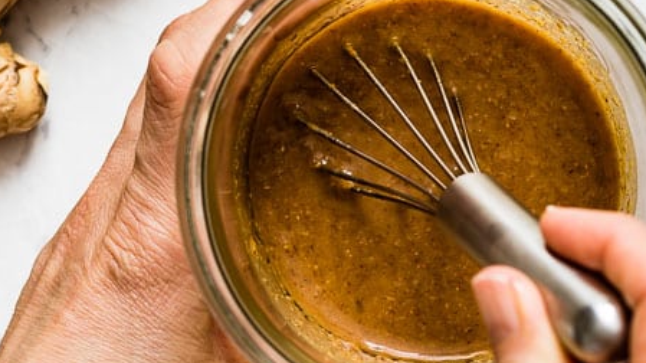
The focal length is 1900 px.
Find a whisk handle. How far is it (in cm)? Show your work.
Position in the image: (531, 255)
Opposite edges: (452, 183), (626, 355)
Span in pixels = √((626 − 452)² + (355 − 183)²) = 245 px
Real span ≈ 4.6 cm
Distance = focal length × real span / span in pixels = 1900 × 4.6 / 245 = 35.7 cm
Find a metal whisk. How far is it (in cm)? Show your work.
Position in the image: (476, 208)
Opposite edges: (315, 69), (623, 355)
Span in pixels = √((623 − 315)² + (355 − 69)²) = 420 px
Real span ≈ 8.4 cm
Distance = focal length × real span / span in pixels = 1900 × 8.4 / 420 = 38.0 cm
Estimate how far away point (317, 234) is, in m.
0.444
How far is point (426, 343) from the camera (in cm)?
44.4
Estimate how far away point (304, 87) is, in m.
0.448
